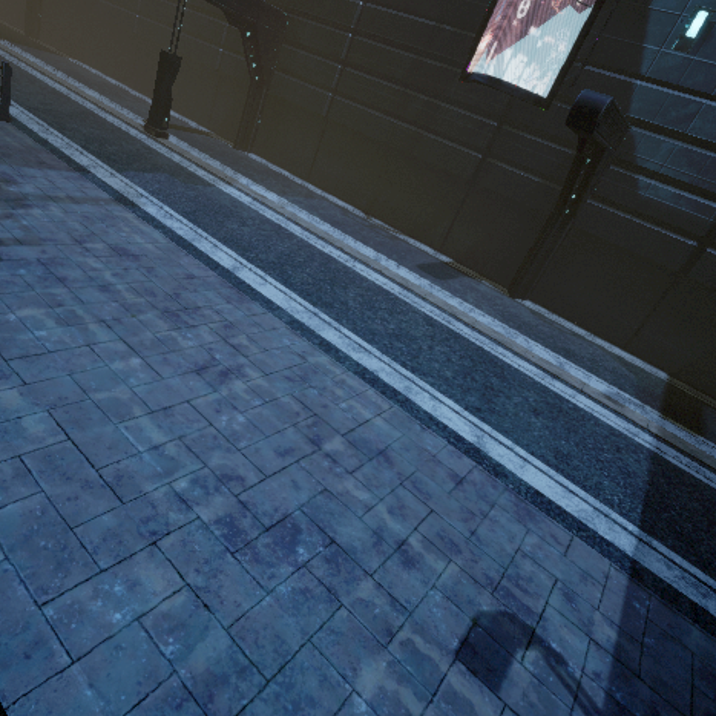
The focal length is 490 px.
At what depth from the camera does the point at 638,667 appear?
4.53m

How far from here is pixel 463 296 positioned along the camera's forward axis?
1269cm

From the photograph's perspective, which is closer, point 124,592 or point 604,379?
point 124,592

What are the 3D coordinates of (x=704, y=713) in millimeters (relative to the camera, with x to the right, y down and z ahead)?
(2822, 2923, 4407)

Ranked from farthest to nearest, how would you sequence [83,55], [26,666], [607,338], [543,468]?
1. [83,55]
2. [607,338]
3. [543,468]
4. [26,666]

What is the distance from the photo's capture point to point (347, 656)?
3.48 meters

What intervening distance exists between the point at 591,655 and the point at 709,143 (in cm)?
1243

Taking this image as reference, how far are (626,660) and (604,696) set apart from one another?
1.86 ft

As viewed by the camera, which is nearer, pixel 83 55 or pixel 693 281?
pixel 693 281

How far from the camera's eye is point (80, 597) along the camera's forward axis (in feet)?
9.96

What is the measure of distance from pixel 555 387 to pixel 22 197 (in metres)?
10.1

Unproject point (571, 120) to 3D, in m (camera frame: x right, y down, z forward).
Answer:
(4.26, -4.83, 10.29)

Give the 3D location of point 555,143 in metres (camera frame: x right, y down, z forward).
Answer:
(5.35, -5.91, 13.91)

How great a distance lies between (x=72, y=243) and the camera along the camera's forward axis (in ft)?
23.0

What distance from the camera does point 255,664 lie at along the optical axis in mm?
3167

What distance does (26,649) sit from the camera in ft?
8.81

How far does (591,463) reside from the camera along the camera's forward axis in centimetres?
749

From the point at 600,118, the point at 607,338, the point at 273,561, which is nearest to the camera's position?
the point at 273,561

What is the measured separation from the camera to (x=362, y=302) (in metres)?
9.56

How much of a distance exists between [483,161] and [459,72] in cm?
270

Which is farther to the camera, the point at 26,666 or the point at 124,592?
the point at 124,592

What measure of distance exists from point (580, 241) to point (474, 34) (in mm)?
6673

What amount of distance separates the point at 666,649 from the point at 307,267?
7.95 metres
